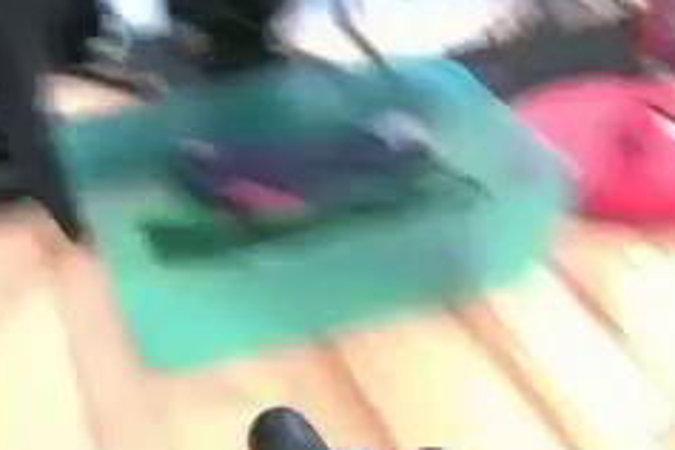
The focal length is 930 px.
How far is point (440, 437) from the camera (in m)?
0.447
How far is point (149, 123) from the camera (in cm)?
58.7
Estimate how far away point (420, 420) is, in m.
0.456
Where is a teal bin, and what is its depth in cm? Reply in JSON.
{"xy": [237, 300], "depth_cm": 45.4}
